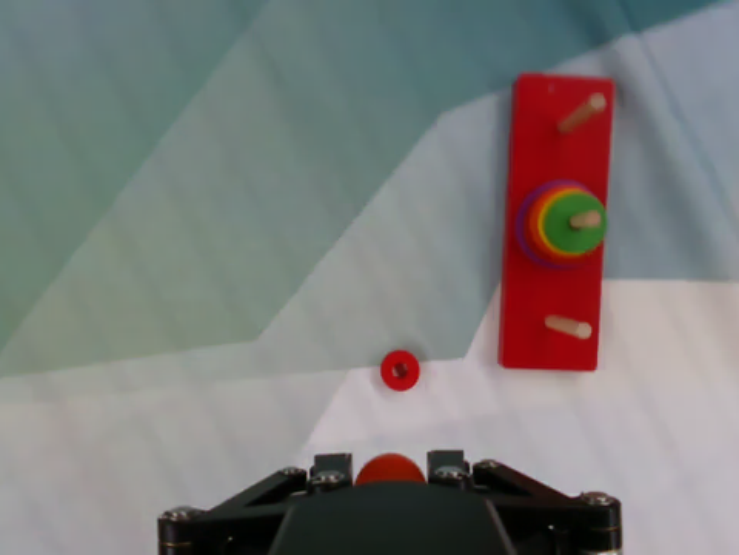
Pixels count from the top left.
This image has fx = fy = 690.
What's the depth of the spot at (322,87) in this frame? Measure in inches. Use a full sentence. From the lens, the spot at (322,87) is about 17 inches away.
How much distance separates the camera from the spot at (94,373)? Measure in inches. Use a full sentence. Along the camera's viewing axis, the spot at (94,373) is 17 inches out.
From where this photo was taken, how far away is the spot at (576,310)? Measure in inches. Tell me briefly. The scene depth at the spot at (576,310) is 17 inches.
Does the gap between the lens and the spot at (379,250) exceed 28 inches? no
